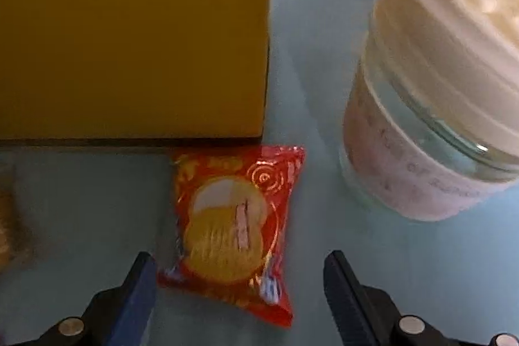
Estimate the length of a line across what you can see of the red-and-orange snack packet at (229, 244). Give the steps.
True span ≈ 6.5 cm
Edge pixels: (225, 301), (237, 149)
Apparent span = √((237 − 225)² + (301 − 149)²) = 152 px
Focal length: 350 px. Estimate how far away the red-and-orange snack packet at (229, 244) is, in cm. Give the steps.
Depth = focal length × true span ÷ apparent span = 350 × 6.5 ÷ 152 = 15.0 cm
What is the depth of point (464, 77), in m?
0.068
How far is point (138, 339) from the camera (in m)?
0.088
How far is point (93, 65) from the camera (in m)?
0.112
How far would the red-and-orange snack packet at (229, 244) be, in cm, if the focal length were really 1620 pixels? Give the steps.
Depth = focal length × true span ÷ apparent span = 1620 × 6.5 ÷ 152 = 69.3 cm
